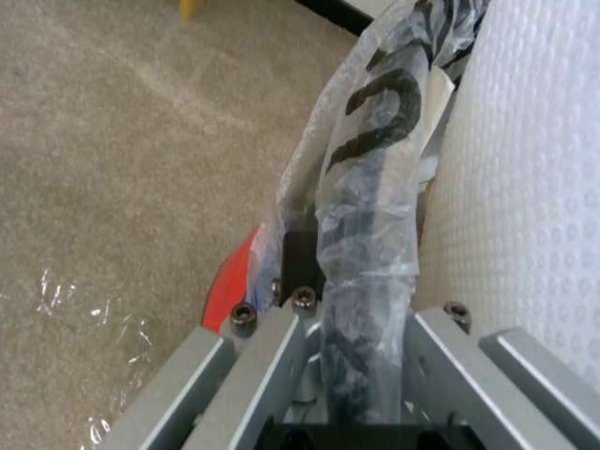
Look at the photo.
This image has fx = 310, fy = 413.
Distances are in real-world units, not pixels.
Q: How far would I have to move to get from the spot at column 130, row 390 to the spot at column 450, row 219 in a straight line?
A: 37.8 cm
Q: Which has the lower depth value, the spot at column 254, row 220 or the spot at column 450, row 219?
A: The spot at column 450, row 219
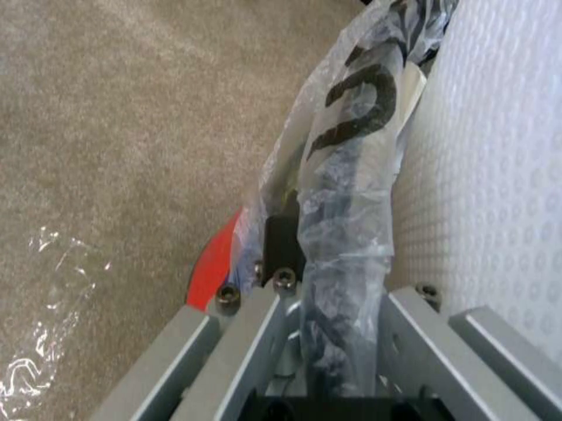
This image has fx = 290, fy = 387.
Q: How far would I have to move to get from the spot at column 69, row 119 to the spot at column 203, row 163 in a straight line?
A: 17.8 cm
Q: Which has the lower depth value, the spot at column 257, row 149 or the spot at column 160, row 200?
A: The spot at column 160, row 200
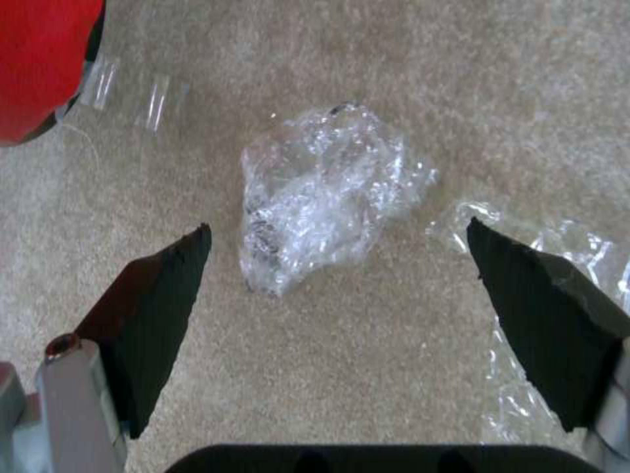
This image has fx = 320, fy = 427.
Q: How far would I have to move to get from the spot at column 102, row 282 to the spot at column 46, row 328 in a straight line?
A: 6.6 cm
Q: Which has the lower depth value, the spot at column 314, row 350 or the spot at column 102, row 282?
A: The spot at column 314, row 350
